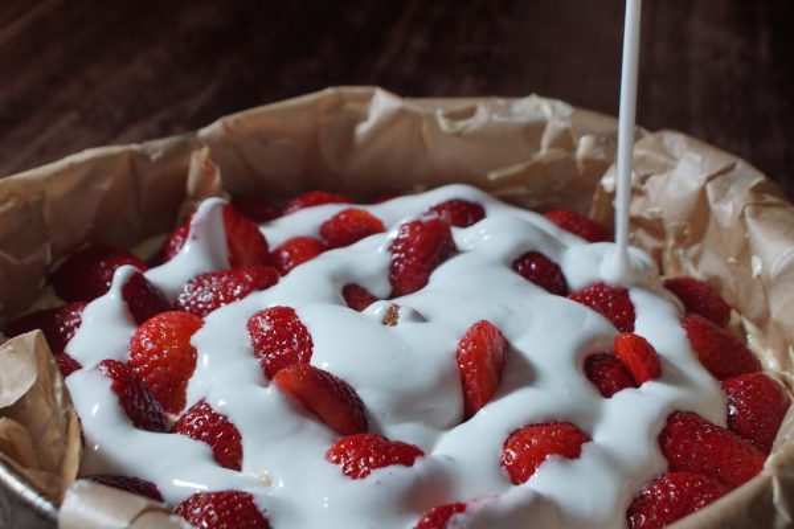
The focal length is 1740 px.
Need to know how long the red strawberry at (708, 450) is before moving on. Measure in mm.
35 millimetres

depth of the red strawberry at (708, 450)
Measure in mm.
573 millimetres

